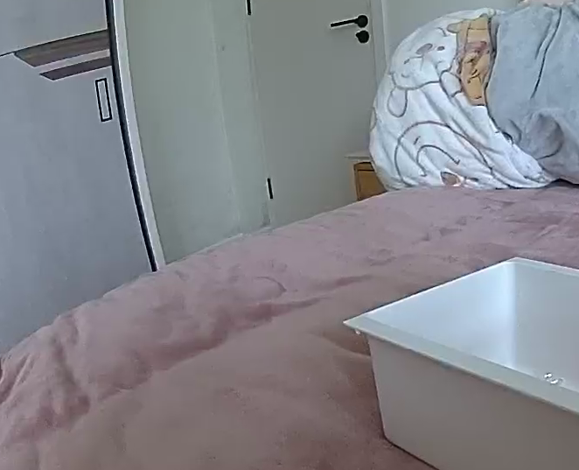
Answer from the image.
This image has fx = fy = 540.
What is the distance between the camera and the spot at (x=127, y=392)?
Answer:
0.462 m
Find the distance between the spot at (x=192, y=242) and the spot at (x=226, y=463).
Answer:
2.339 m
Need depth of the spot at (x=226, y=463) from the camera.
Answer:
0.353 m
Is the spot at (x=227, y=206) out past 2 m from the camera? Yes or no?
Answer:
yes
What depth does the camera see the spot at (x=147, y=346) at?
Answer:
0.516 m
